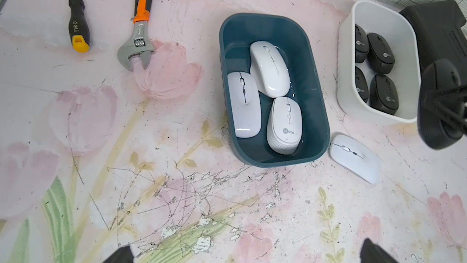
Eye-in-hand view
Question: Name the side of the black mouse at (439, 134) where the slim glossy white computer mouse at (245, 97) isn't, left or right.
a) right
b) left
Answer: a

Question: If the slim glossy white computer mouse at (245, 97) and the black mouse at (439, 134) are sorted by x with reverse=True, which ends up last, the black mouse at (439, 134) or the slim glossy white computer mouse at (245, 97)?
a) the slim glossy white computer mouse
b) the black mouse
Answer: a

Question: Does the black mouse at (439, 134) fall short of being as close to the camera as the slim glossy white computer mouse at (245, 97)?
a) no
b) yes
Answer: a

